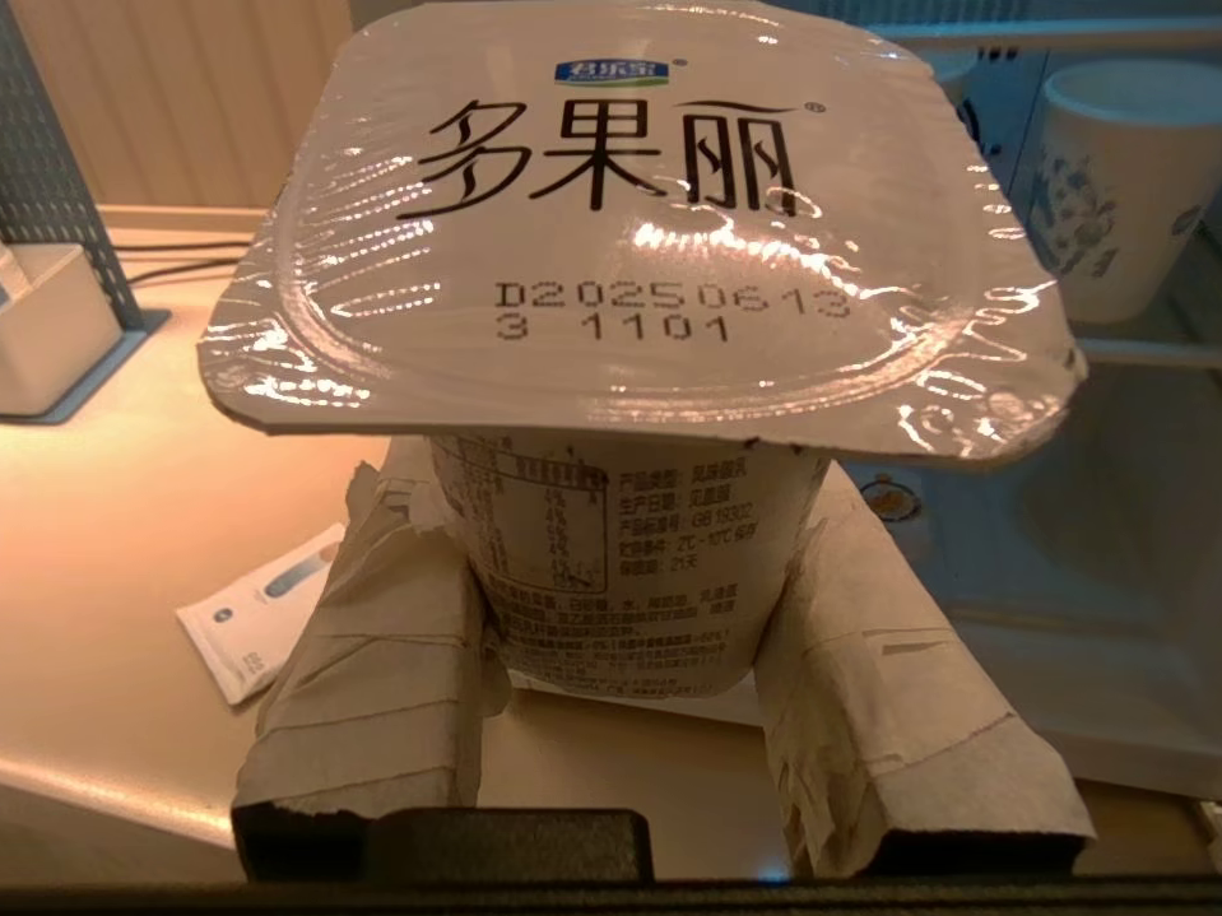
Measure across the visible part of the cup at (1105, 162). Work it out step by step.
Actual size ≈ 6.9 cm
Opposite edges: (1043, 124), (1198, 220)
Size in the image = √((1198 - 1043)² + (220 - 124)²) = 182 px
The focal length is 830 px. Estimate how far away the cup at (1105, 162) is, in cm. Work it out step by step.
Depth = focal length · actual size / size in the image = 830 · 6.9 / 182 = 31.5 cm
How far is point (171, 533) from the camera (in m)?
0.622
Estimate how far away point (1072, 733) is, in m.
0.380
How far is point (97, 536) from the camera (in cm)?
62.6
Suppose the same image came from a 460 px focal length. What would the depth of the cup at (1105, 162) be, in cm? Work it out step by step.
Depth = focal length · actual size / size in the image = 460 · 6.9 / 182 = 17.4 cm
